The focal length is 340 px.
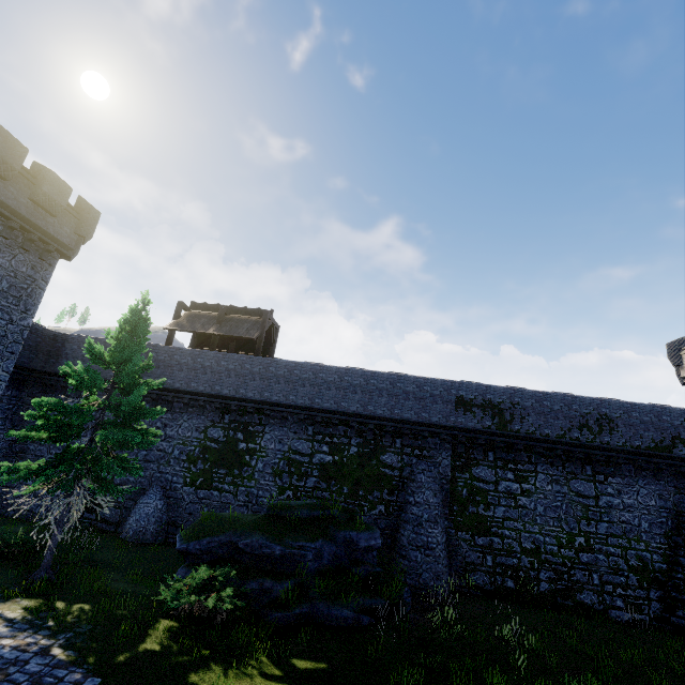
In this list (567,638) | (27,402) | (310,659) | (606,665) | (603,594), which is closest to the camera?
(310,659)

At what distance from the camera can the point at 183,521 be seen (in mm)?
18594

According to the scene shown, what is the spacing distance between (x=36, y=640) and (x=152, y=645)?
108 inches

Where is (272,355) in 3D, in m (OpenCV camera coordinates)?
(-4.99, 0.95, 24.38)

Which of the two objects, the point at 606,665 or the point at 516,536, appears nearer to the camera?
the point at 606,665

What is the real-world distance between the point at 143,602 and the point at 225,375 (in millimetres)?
11338

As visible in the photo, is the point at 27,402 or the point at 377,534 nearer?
the point at 377,534

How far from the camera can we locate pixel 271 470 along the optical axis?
19078mm

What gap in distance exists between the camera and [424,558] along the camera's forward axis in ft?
52.1

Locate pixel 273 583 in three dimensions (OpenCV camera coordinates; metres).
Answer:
(-2.38, 8.34, 11.83)

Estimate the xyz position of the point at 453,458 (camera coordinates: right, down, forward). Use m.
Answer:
(6.03, 6.32, 18.64)

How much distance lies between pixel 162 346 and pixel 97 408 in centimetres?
872

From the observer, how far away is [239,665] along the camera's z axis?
9031 millimetres

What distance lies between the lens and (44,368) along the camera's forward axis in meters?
21.1

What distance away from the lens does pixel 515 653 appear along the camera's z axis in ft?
38.2

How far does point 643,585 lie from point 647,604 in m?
0.74

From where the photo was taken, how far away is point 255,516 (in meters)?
15.1

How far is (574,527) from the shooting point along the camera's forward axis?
1733cm

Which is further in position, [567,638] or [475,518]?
[475,518]

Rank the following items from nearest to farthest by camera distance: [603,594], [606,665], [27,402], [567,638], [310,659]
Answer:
[310,659]
[606,665]
[567,638]
[603,594]
[27,402]

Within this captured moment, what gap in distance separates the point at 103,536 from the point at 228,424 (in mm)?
7506

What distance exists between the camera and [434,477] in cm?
1794

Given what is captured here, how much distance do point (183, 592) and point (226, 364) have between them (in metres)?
12.2
